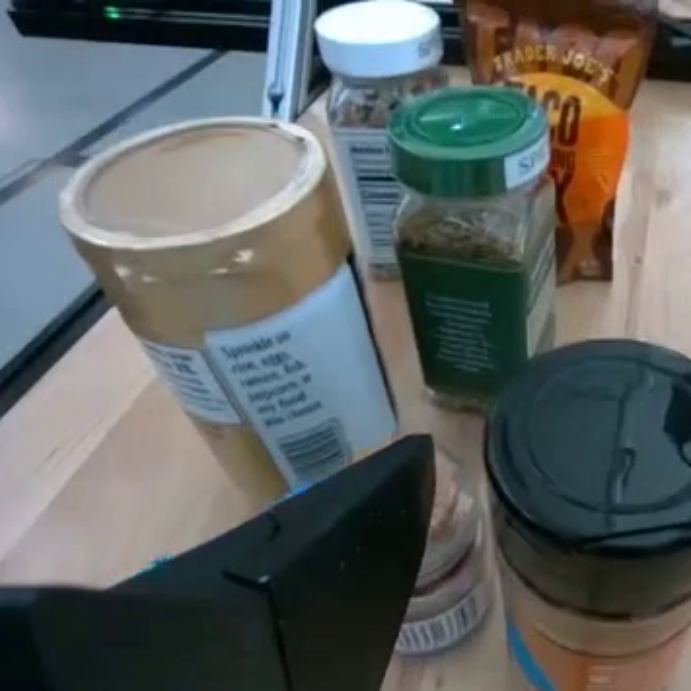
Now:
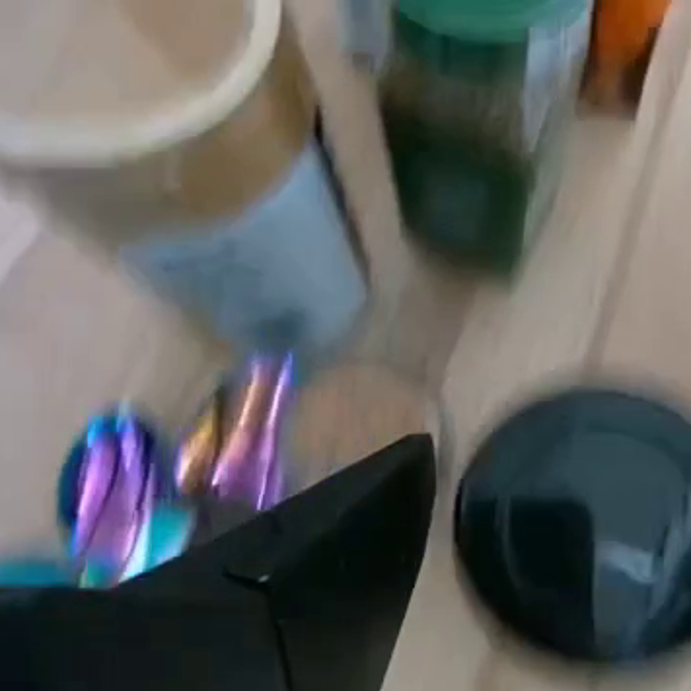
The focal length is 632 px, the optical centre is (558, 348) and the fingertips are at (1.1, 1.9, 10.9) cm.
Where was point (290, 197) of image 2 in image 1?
[331, 298]
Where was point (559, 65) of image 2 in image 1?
[531, 179]
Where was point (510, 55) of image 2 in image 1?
[491, 168]
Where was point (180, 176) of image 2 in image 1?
[248, 261]
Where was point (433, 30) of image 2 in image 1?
[433, 158]
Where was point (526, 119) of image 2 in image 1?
[512, 228]
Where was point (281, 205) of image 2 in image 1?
[323, 302]
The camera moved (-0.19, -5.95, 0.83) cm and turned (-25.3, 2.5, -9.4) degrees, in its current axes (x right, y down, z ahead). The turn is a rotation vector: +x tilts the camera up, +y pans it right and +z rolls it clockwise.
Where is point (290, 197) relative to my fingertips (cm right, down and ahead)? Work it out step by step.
Match in image 1: (331, 298)
Lens distortion: small
Without the rotation = (331, 298) rotated by (25.3, -2.5, 9.4) degrees = (297, -67)
Disparity in y = -67 - 197 = -264 px
Pixels from centre = -67 - 348 = -415 px
Depth = (focal length * move down - pixels from centre * move ahead) / disparity = (632 * (-5.95) - (-415) * 0.83) / (-264) = (-3760.4 - (-344.45)) / (-264) = -3415.95 / (-264) = 12.9 cm
Right of the camera = (x - centre x) * depth / focal length = (290 - 558) * 12.9 / 632 = -5.5 cm
Down from the camera = (y - centre y) * depth / focal length = (197 - 348) * 12.9 / 632 = -3.1 cm
Offset = (right, down, depth) - fingertips = (-5.5, -3.1, 12.9) - (1.1, 1.9, 10.9) = (-6.6, -5.0, 2.0) cm
Between the fingers? no
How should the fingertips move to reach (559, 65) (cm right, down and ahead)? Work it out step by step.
Match in image 1: (531, 179)
Lens distortion: small
Without the rotation = (531, 179) rotated by (25.3, -2.5, 9.4) degrees = (555, -193)
Disparity in y = -193 - 65 = -258 px
Pixels from centre = -193 - 348 = -541 px
Depth = (focal length * move down - pixels from centre * move ahead) / disparity = (632 * (-5.95) - (-541) * 0.83) / (-258) = (-3760.4 - (-449.03)) / (-258) = -3311.37 / (-258) = 12.8 cm
Right of the camera = (x - centre x) * depth / focal length = (559 - 558) * 12.8 / 632 = 0.0 cm
Down from the camera = (y - centre y) * depth / focal length = (65 - 348) * 12.8 / 632 = -5.7 cm
Offset = (right, down, depth) - fingertips = (0.0, -5.7, 12.8) - (1.1, 1.9, 10.9) = (-1.1, -7.6, 1.9) cm
Between the fingers? no
